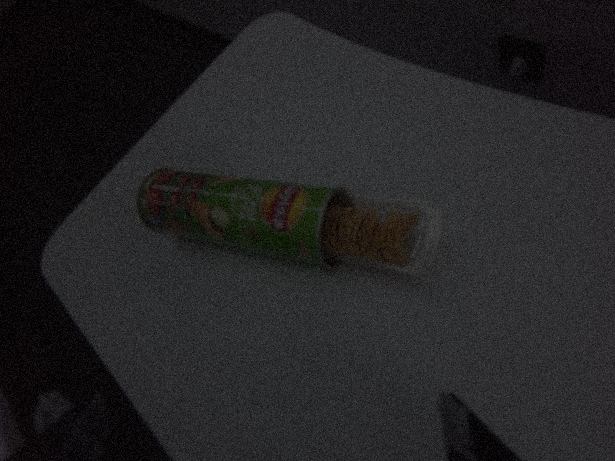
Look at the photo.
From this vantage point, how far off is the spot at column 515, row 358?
around 31.2 cm
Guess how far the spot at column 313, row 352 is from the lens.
around 36.6 cm
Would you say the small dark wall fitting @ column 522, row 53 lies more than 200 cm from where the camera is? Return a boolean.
false
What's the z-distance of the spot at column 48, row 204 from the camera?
around 177.9 cm
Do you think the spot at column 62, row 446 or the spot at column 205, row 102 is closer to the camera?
the spot at column 62, row 446
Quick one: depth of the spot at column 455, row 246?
around 36.7 cm
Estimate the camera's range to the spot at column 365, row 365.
around 34.6 cm
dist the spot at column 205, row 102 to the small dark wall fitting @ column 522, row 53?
around 62.1 cm
